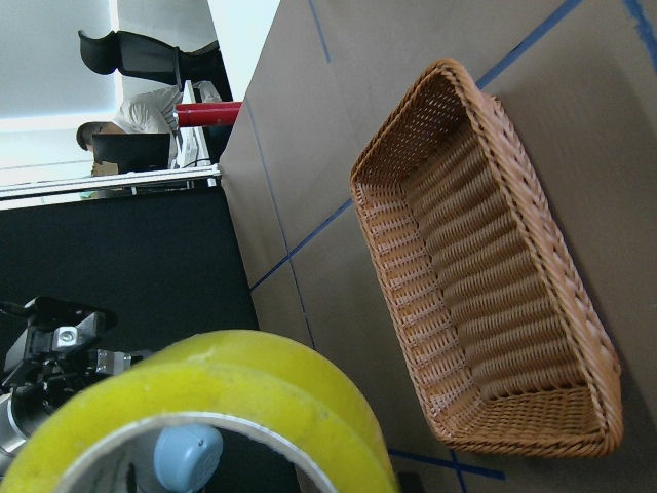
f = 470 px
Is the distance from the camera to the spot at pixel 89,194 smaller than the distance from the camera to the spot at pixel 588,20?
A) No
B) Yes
A) No
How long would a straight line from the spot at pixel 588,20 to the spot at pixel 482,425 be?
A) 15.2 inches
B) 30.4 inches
A) 15.2 inches
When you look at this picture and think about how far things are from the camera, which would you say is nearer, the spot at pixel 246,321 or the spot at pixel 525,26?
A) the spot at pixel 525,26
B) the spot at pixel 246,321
A) the spot at pixel 525,26
